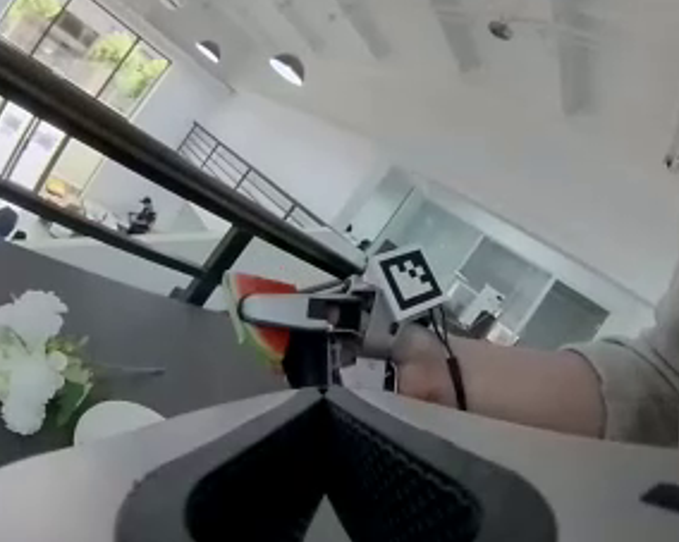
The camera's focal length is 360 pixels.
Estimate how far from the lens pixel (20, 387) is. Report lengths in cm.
27.5 cm
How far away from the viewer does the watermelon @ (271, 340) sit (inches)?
12.9 in
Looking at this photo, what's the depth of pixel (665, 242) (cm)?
310.3 cm
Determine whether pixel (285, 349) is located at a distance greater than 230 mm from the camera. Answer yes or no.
Yes
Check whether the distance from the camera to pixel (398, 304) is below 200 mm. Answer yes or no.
No
